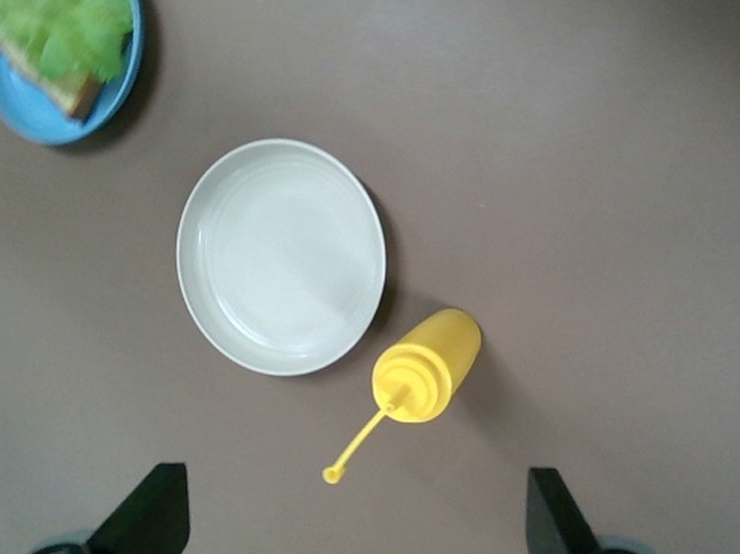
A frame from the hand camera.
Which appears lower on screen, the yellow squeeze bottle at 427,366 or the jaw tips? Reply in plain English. The jaw tips are lower in the image.
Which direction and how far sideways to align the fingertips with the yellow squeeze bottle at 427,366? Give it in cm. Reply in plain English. The lateral move that lines the hand up with the yellow squeeze bottle at 427,366 is 2.7 cm to the right.
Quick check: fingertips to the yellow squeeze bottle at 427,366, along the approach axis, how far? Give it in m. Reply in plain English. Measured along the approach axis, the fingertips are short of the yellow squeeze bottle at 427,366 by 0.162 m.
